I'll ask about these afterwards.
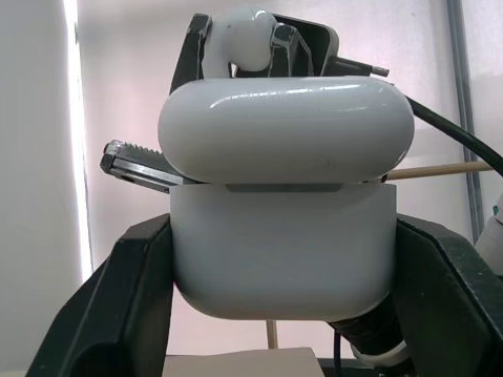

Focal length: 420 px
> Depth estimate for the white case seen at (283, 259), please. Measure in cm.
About 8.7 cm.
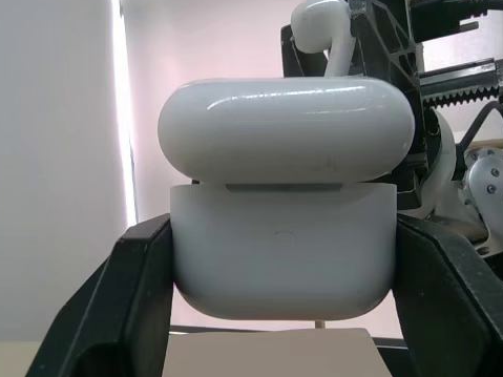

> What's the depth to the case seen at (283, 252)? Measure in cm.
About 8.7 cm.
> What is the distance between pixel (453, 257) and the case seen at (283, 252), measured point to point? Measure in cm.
About 3.2 cm.
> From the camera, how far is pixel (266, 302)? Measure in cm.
About 8.8 cm.
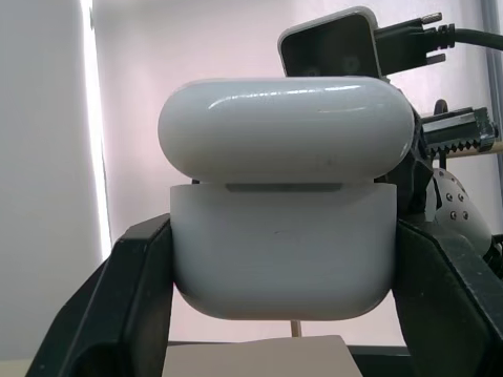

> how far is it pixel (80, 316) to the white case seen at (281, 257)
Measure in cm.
About 4.2 cm.
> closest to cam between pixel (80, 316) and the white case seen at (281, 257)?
Pixel (80, 316).
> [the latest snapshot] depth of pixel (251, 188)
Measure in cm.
About 8.7 cm.
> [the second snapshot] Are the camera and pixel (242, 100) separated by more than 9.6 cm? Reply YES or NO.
NO.
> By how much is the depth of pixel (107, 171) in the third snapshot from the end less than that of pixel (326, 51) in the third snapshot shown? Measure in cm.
4.5 cm.
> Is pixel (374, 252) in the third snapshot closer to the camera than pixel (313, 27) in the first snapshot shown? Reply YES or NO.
YES.
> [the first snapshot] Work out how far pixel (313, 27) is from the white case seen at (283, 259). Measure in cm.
About 12.7 cm.
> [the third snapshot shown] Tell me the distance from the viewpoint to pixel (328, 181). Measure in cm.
About 8.4 cm.
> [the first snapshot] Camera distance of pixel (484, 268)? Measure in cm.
About 6.9 cm.
